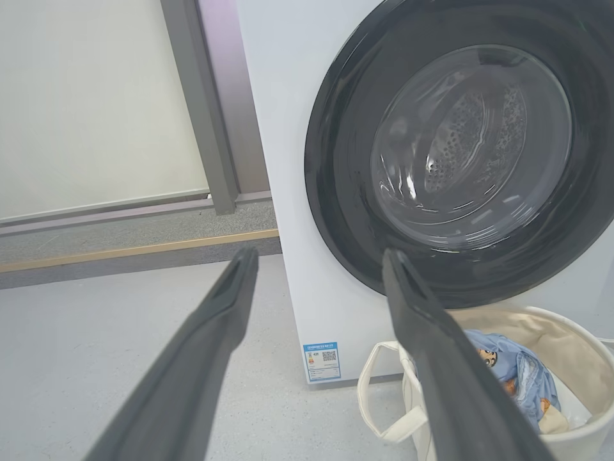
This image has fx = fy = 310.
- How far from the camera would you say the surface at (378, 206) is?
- Approx. 483 mm
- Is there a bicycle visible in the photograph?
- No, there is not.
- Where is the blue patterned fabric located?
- The blue patterned fabric is in the cream-coloured basket.
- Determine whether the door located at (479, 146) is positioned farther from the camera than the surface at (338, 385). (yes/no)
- No
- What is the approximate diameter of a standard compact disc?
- A standard compact disc is approximately 12 centimetres in diameter.
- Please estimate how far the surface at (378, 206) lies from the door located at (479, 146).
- Approx. 183 mm
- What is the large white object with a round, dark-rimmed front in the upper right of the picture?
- A front-loading washing machine.
